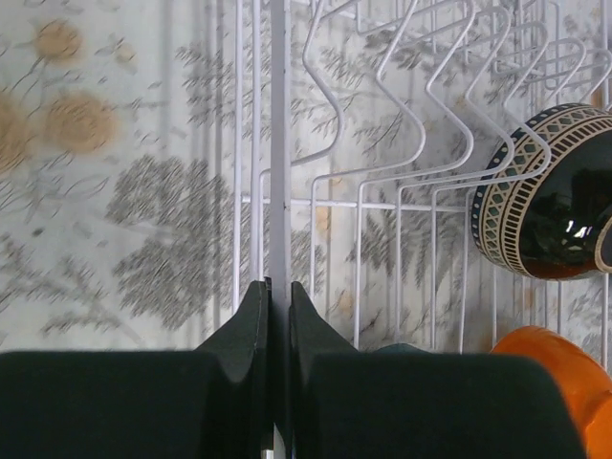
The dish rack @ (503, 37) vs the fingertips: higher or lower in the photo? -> higher
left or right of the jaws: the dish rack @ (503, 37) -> right
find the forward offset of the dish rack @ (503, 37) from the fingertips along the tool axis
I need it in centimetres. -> 24.5
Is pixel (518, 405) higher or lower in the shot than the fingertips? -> lower
